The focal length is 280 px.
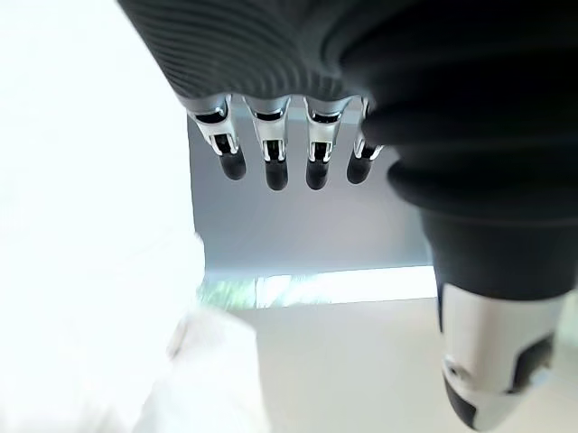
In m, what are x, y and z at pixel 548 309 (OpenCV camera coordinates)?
(0.059, 0.018, 0.066)

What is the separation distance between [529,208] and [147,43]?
0.094 m

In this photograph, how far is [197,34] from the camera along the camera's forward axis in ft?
0.218

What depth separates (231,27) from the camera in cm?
6.2

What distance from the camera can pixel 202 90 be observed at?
0.092 meters

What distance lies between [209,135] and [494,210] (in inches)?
5.46

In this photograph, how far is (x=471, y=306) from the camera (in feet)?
0.240

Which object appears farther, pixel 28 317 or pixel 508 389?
pixel 28 317

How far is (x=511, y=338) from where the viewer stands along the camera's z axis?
7.2 cm

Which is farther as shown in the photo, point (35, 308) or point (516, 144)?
point (35, 308)

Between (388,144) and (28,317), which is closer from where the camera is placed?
(388,144)

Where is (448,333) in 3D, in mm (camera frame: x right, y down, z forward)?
(46, 30, 85)

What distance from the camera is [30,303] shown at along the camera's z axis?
0.220 metres

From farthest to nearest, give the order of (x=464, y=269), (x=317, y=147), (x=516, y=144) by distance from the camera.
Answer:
(x=317, y=147), (x=464, y=269), (x=516, y=144)

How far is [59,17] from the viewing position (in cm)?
22.7

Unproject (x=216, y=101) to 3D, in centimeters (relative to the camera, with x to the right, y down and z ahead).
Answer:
(-2.9, -4.8, 10.3)

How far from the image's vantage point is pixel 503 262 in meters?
0.062

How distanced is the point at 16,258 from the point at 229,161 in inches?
7.08

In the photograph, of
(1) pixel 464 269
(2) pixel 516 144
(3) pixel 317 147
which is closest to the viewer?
(2) pixel 516 144

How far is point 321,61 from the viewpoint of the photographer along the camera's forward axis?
66mm

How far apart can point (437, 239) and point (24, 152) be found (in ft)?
0.937

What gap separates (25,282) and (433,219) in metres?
0.286
